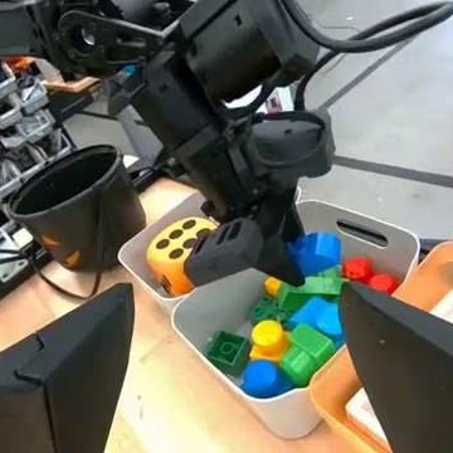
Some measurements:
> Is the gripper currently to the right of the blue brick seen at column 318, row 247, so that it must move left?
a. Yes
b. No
b
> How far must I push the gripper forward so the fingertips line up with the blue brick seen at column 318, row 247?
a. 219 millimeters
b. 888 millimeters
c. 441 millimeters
a
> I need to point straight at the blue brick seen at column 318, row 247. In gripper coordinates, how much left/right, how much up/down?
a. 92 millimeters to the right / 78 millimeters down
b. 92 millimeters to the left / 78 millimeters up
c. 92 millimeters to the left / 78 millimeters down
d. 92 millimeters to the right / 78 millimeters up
a
